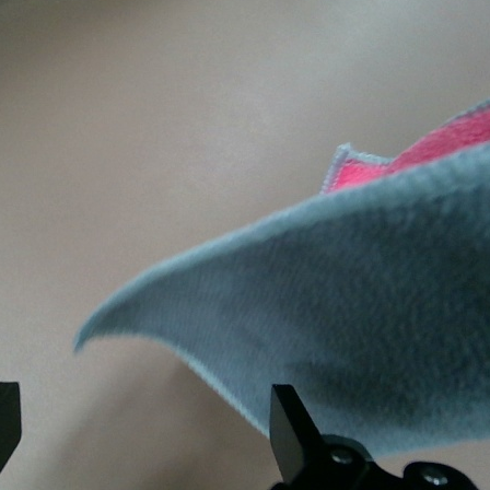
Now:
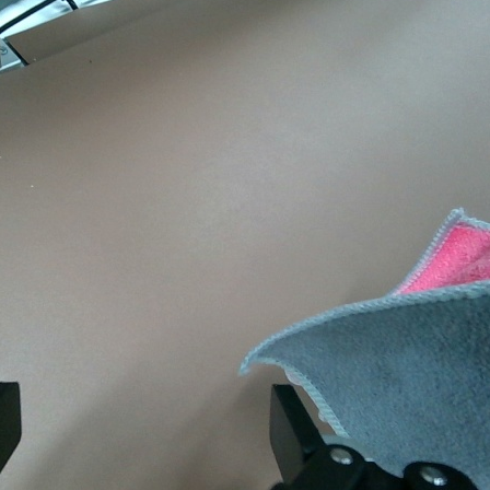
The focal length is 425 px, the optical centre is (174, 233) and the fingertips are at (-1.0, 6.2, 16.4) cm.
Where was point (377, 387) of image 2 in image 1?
[248, 351]
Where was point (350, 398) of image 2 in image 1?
[229, 365]
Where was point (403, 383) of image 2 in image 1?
[265, 343]
